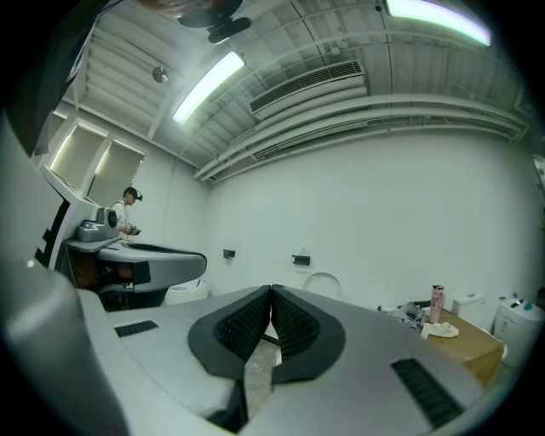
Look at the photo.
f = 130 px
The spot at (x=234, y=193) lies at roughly 2.26 m from the camera.
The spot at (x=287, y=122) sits 1.26 m from the camera.
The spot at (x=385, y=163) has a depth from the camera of 1.05 m.
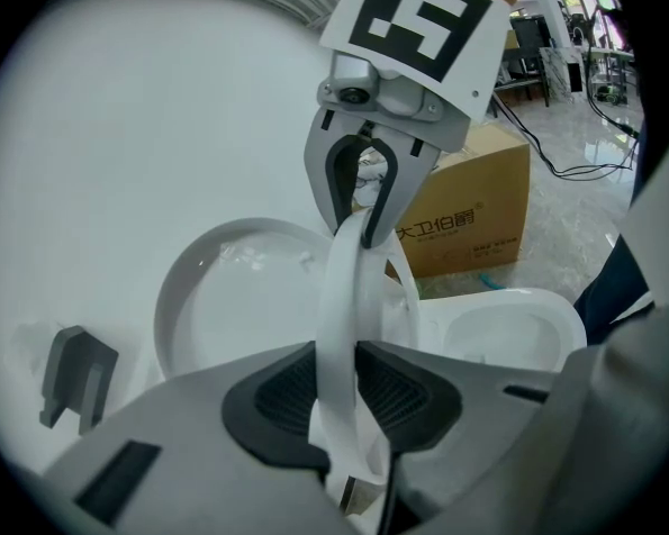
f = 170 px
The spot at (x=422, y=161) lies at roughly 0.10 m from the camera.
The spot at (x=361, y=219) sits 0.14 m from the camera.
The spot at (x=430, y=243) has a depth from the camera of 0.72 m.
